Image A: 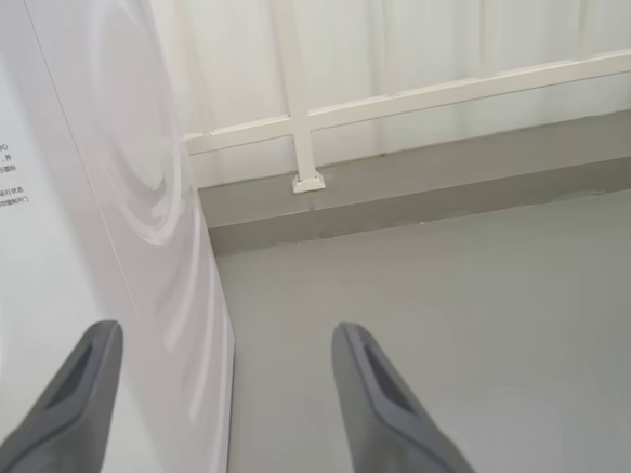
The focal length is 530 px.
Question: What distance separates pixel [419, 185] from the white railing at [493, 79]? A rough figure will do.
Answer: ~0.3 m.

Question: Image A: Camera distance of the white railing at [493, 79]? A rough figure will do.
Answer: ~1.3 m.

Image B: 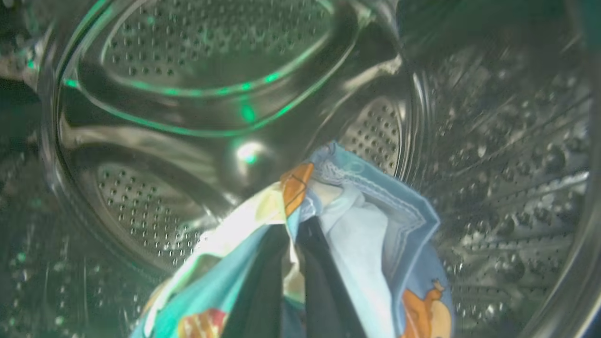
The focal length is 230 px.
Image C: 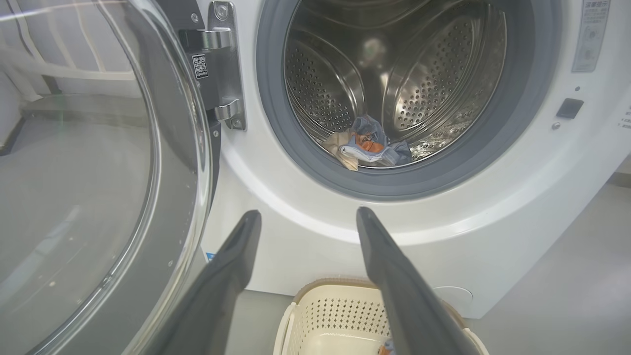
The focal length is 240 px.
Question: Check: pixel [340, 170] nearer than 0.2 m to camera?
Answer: No.

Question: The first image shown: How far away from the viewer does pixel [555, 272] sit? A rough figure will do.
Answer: ~1.0 m.

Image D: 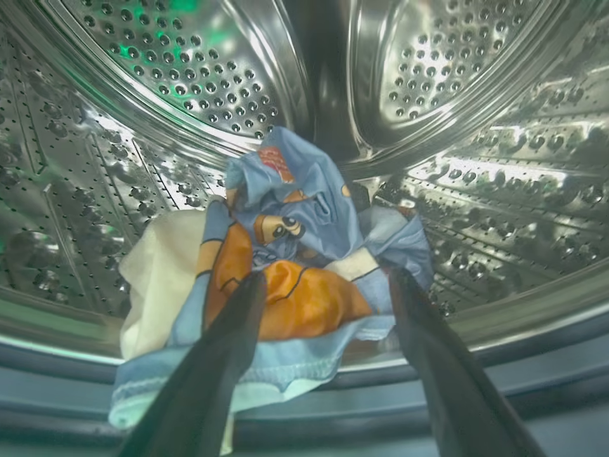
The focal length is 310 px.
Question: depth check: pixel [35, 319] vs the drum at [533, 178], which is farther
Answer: The drum at [533, 178].

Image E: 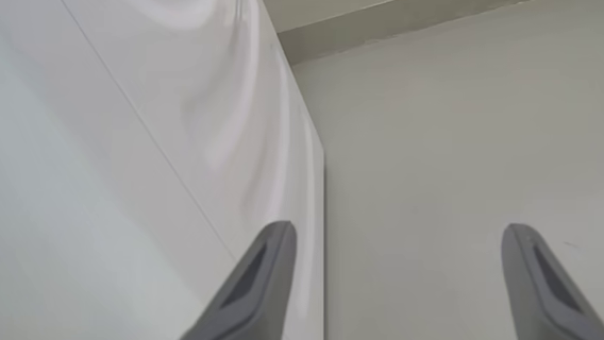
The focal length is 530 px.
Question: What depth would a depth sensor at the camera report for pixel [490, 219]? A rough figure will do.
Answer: ~0.6 m.

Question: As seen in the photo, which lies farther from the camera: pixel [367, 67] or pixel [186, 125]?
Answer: Pixel [367, 67].

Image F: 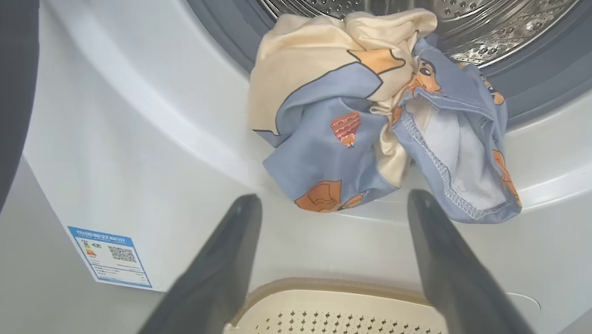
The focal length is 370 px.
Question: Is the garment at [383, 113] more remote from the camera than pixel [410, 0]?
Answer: No.

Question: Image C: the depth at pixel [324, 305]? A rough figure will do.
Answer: ~0.5 m.

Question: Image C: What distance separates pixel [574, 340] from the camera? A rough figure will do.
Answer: ~0.5 m.

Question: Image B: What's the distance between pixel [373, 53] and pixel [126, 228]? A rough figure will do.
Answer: ~0.4 m.

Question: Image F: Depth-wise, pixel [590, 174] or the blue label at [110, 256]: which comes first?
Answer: Pixel [590, 174].

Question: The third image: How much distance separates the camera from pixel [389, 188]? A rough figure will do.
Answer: ~0.4 m.

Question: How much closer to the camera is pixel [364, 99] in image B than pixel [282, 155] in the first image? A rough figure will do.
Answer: 1.0 m.

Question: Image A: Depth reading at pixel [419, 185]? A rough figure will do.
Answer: ~1.3 m.

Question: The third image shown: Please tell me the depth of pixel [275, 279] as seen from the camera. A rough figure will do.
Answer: ~0.5 m.

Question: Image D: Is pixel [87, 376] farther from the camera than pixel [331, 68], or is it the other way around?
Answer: Pixel [331, 68].

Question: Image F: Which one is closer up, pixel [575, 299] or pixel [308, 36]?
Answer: Pixel [308, 36].

